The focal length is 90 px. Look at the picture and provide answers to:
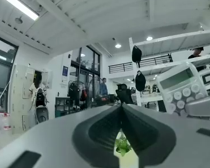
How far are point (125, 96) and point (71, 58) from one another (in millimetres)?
3878

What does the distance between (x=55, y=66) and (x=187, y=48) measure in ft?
14.87

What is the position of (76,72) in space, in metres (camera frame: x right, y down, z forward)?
(-1.689, -0.613, 5.053)

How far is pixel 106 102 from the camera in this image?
1460 millimetres

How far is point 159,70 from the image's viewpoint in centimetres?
120.1

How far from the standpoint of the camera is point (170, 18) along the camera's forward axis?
4.251 feet

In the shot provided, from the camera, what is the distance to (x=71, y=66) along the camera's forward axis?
4700mm

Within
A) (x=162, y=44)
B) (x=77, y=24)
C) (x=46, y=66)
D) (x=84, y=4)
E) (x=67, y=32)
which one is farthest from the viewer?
(x=46, y=66)

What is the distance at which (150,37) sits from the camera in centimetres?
524.2

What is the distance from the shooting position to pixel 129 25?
174.3cm

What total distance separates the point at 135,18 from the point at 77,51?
433.2 centimetres

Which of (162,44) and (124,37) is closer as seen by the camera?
(162,44)

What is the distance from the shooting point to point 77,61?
5.14 m

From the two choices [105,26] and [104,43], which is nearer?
[105,26]

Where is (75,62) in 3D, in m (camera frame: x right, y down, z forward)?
(-1.785, -1.186, 4.877)

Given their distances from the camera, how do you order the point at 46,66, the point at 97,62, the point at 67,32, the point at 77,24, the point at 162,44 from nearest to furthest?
the point at 162,44
the point at 77,24
the point at 67,32
the point at 46,66
the point at 97,62

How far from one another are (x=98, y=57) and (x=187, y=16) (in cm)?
689.7

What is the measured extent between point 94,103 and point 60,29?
88.88 inches

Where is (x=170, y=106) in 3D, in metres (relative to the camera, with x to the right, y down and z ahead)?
(0.127, 0.052, 0.144)

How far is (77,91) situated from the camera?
418.5 cm

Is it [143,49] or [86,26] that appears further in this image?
[86,26]

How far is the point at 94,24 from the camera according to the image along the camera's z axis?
1.93m

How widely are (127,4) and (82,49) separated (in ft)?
15.77
